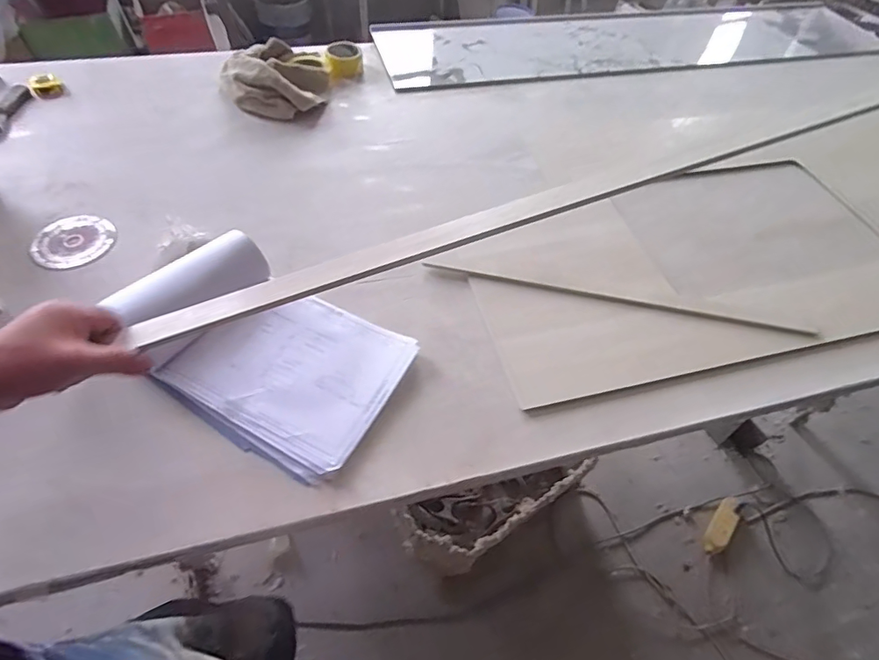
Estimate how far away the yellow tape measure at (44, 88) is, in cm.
110.3
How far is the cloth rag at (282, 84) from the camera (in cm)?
109.0
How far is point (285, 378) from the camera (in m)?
0.68
